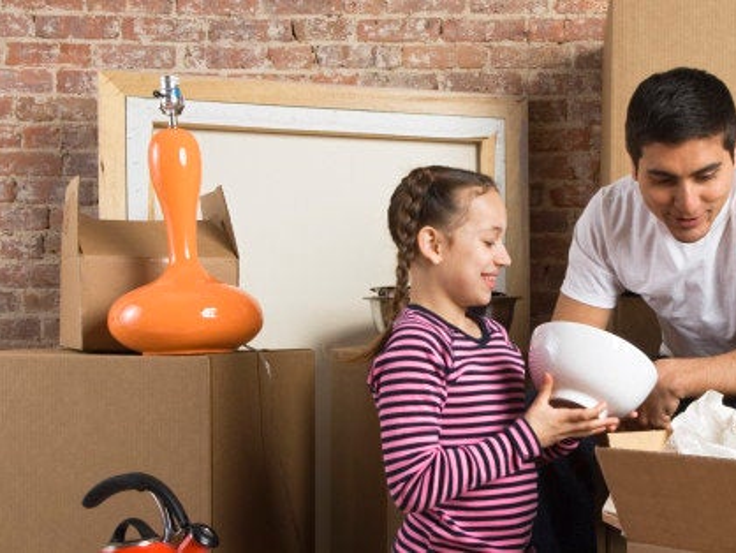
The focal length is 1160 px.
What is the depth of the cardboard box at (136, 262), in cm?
194.3
